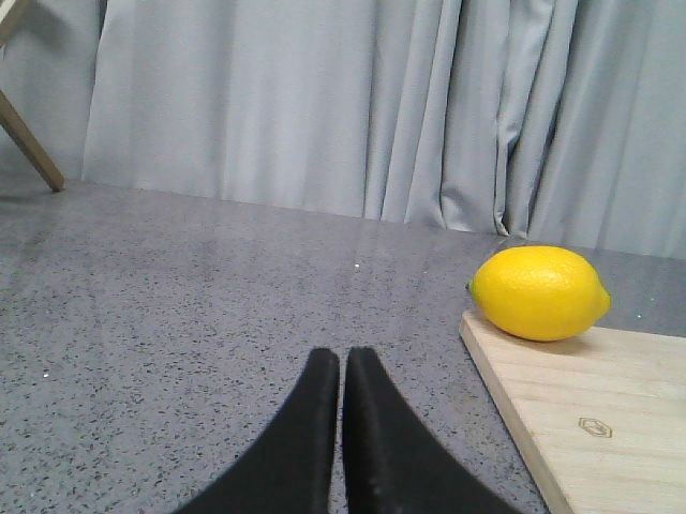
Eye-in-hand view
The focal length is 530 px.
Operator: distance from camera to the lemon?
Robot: About 35.0 cm.
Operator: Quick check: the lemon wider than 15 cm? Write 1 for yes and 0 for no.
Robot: 0
